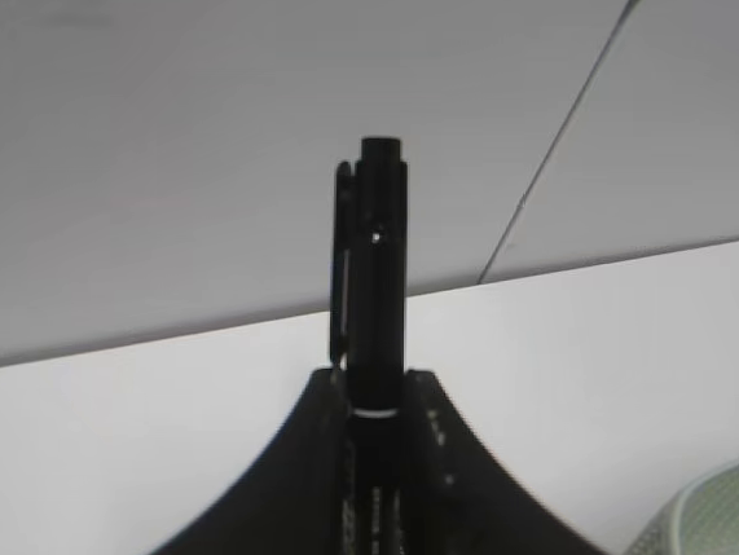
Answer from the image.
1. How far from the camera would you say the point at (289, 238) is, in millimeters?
286 mm
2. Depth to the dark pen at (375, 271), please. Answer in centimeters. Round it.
12 cm
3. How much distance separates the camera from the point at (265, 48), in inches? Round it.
9 in
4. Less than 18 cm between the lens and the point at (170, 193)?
no
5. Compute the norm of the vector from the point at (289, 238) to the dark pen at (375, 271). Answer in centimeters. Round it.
17 cm
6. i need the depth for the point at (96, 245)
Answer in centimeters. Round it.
24 cm
